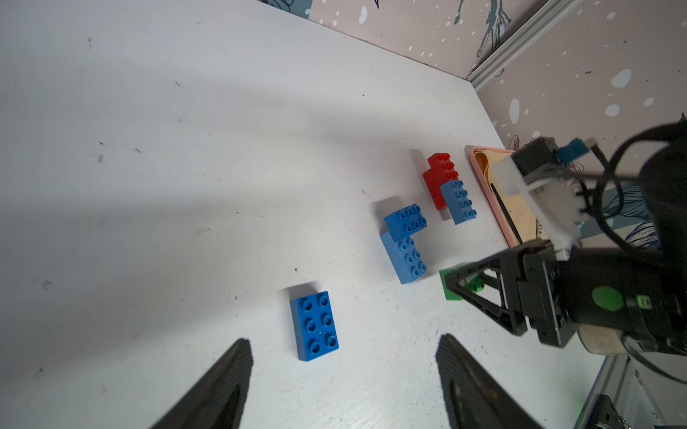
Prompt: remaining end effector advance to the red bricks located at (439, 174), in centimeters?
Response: Ignoring sideways offset, the red bricks located at (439, 174) is ahead of the fingertips along the gripper's pointing direction by 31.0 centimeters.

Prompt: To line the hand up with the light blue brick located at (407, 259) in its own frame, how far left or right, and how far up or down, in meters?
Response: To center the light blue brick located at (407, 259) on the tool axis, the gripper moves 0.079 meters to the right and 0.093 meters down.

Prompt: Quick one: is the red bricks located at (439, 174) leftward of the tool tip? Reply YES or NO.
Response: NO.

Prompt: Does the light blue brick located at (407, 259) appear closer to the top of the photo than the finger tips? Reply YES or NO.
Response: YES.

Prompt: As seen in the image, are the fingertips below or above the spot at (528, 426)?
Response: The fingertips appear above the spot at (528, 426) in the image.

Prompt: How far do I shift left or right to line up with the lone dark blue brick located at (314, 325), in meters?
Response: The left/right displacement of the lone dark blue brick located at (314, 325) relative to the tool tip is 0.024 meters to the left.

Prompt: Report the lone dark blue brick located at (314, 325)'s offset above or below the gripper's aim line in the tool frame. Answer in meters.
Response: The TCP, moving up or down in gripper coordinates to center on the lone dark blue brick located at (314, 325), needs to go 0.092 meters down.

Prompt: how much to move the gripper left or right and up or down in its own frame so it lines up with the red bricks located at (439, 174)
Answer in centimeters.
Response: To line the gripper up with the red bricks located at (439, 174) in its own frame, it should move 15.8 centimeters to the right and 4.0 centimeters down.

